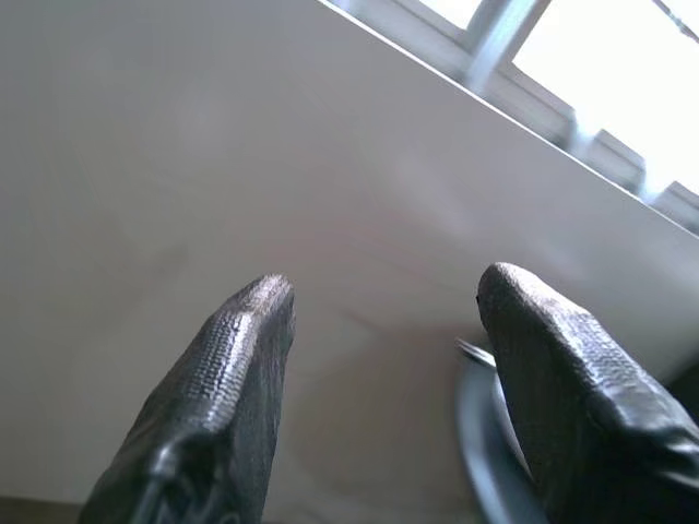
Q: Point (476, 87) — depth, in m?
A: About 0.553 m
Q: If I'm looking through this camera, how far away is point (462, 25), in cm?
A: About 52.3 cm
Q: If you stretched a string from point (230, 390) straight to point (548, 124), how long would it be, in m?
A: About 0.644 m
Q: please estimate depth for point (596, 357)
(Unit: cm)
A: About 6.4 cm
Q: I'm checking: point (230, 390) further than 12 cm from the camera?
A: No
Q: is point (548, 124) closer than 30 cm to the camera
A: No
